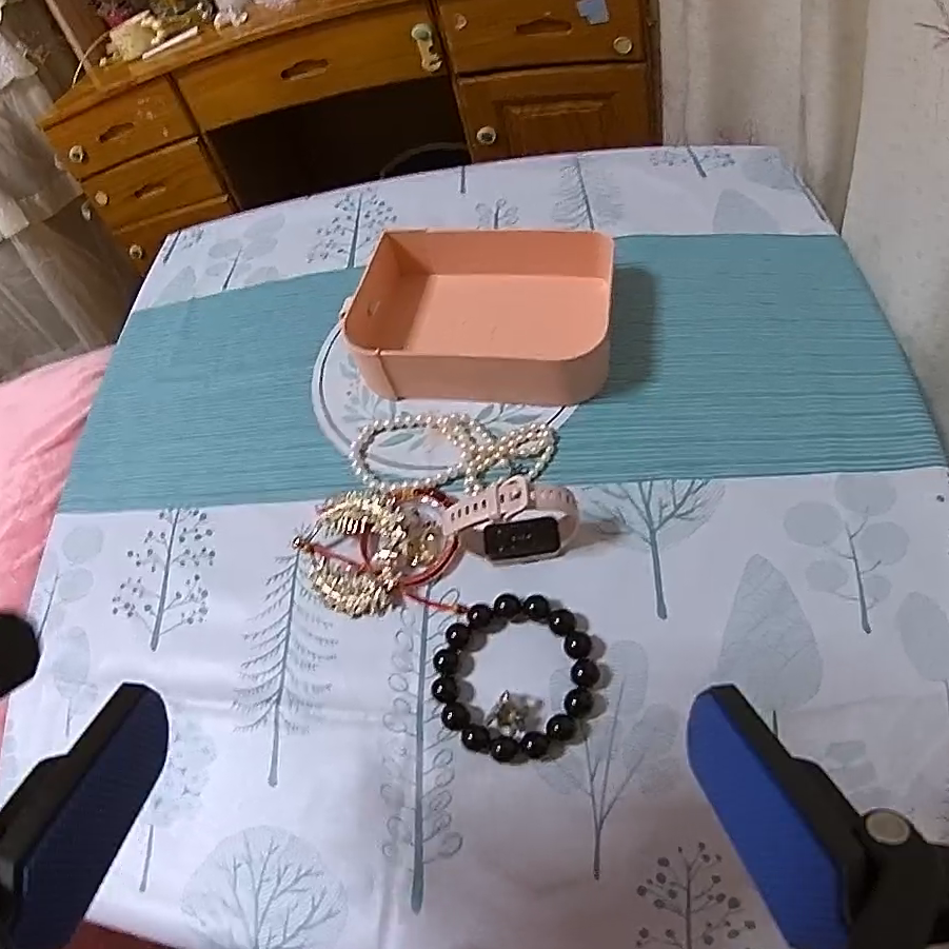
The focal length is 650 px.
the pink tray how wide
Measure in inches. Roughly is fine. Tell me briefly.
Around 7 inches, I'd say.
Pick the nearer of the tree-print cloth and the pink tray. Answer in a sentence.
The tree-print cloth is nearer.
